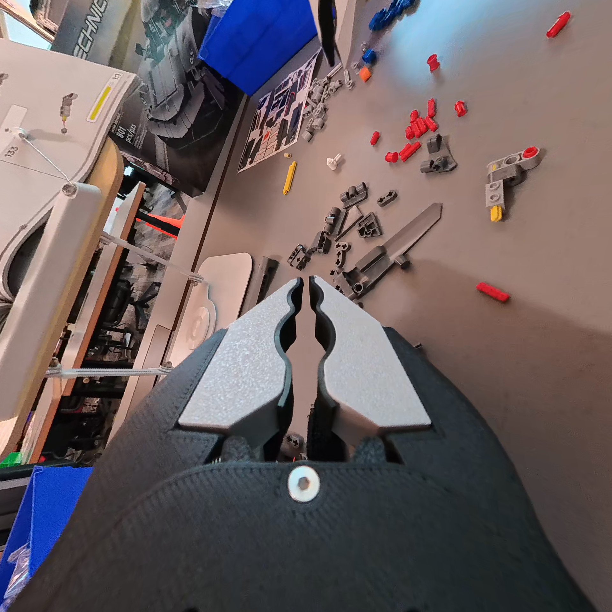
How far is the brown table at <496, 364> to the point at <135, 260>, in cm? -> Estimated: 425.2 cm.
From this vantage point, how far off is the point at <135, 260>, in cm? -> 354.5 cm from the camera.
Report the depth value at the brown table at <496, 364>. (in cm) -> About 13.0 cm.
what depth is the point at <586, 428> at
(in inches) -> The point at <586, 428> sits about 4.1 in away.
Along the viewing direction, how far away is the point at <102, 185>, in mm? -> Close to 244 mm.
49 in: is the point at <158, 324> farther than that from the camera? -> No
